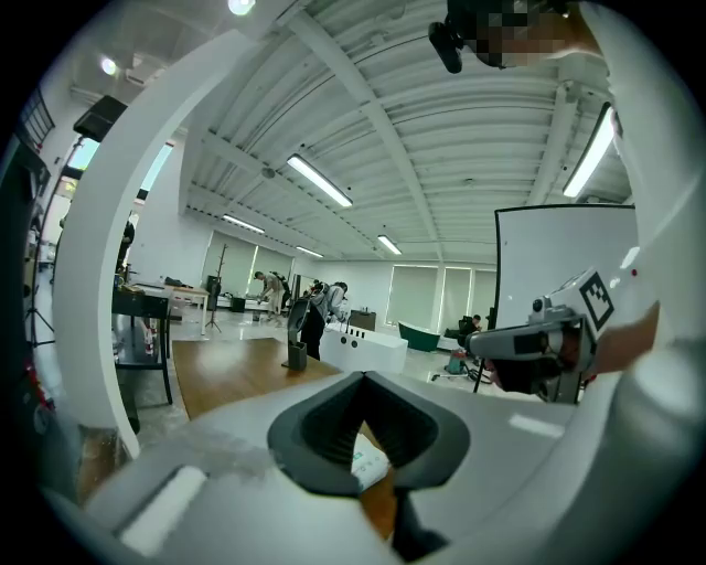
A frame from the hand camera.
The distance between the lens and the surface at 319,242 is 483.0 cm.
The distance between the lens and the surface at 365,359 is 221.0 cm.
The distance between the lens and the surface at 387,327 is 452.2 cm.
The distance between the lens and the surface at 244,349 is 71.0 cm.
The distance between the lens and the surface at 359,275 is 489.8 cm.
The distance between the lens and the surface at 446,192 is 213.3 cm.
